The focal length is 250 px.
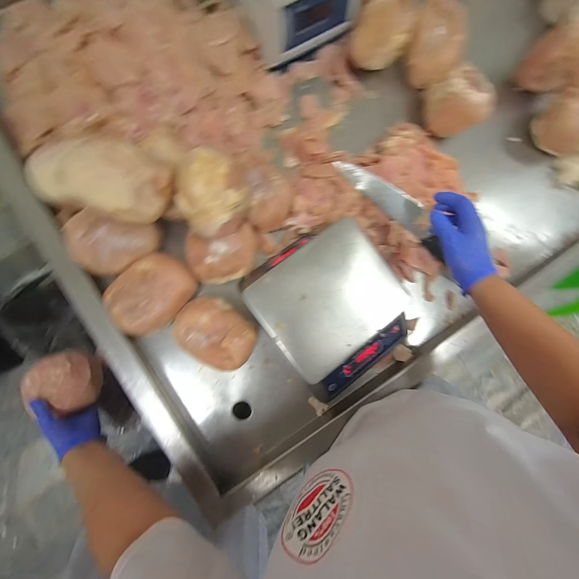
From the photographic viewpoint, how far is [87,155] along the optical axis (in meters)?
0.356

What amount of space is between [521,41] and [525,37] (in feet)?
0.036

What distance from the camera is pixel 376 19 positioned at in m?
0.499

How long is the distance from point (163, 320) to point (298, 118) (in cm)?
50.1

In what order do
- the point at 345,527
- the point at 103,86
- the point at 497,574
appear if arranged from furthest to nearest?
the point at 103,86 → the point at 345,527 → the point at 497,574

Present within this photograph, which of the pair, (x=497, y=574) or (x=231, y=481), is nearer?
(x=497, y=574)

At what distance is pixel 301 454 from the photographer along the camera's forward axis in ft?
1.474

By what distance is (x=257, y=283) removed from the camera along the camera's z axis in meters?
0.402

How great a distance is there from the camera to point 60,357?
493 millimetres

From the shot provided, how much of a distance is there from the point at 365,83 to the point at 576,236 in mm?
602

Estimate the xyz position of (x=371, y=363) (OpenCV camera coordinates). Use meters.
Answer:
(0.155, 0.141, 0.481)

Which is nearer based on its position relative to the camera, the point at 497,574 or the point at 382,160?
the point at 497,574

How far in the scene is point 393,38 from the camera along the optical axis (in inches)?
20.37

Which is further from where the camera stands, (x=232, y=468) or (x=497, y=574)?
(x=232, y=468)

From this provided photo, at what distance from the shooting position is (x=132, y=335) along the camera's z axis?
1.375 ft

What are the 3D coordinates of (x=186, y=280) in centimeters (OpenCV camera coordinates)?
(-17.9, -1.5, 44.3)

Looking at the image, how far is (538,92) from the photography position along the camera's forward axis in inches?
24.56

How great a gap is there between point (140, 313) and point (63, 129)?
1.106ft

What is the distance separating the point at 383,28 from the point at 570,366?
0.659m

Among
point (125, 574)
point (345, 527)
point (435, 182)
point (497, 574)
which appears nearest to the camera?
point (497, 574)

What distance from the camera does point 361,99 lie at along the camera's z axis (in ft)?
1.927

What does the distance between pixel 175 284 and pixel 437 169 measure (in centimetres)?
55.3

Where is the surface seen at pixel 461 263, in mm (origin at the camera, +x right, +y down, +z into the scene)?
(253, -38, 373)
